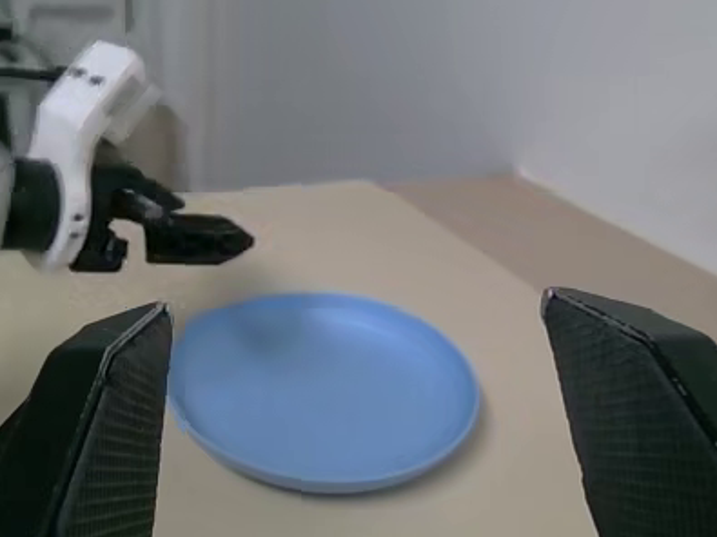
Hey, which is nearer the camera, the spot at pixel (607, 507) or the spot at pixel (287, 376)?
Looks like the spot at pixel (607, 507).
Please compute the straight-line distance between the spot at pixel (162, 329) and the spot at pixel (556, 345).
approx 5.4 centimeters
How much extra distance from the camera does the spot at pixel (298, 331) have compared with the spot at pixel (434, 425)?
The spot at pixel (298, 331) is farther by 8.0 centimeters.
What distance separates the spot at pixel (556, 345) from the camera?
10.3 centimeters or so.
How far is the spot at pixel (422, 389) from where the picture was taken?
Approximately 46.5 centimeters.
